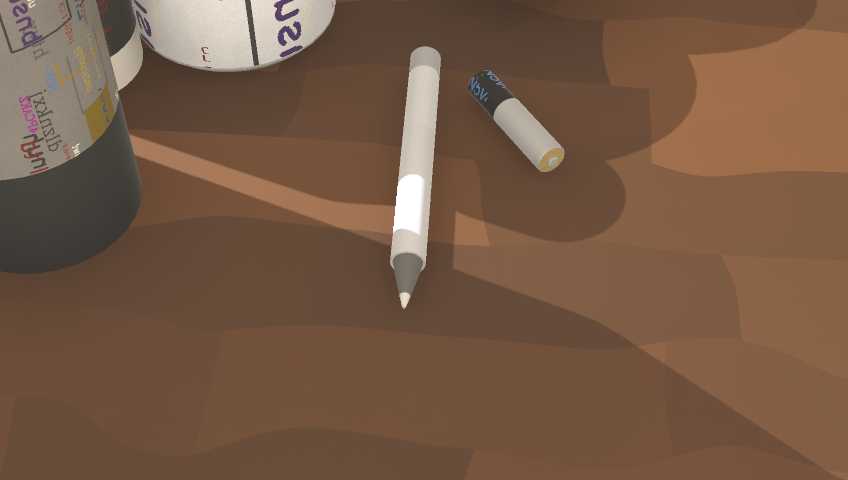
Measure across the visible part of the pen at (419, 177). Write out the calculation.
Actual size ≈ 1.0 cm
Endpoints: (399, 176), (431, 178)
Size in pixels = √((431 − 399)² + (178 − 176)²) = 32 px
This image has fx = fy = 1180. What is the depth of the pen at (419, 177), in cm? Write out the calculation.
Depth = focal length × actual size / size in pixels = 1180 × 1.0 / 32 = 36.9 cm
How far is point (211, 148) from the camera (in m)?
0.39
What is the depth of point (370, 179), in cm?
38.3
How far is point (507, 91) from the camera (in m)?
0.40
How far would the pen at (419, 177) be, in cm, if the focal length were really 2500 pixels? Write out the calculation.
Depth = focal length × actual size / size in pixels = 2500 × 1.0 / 32 = 78.1 cm
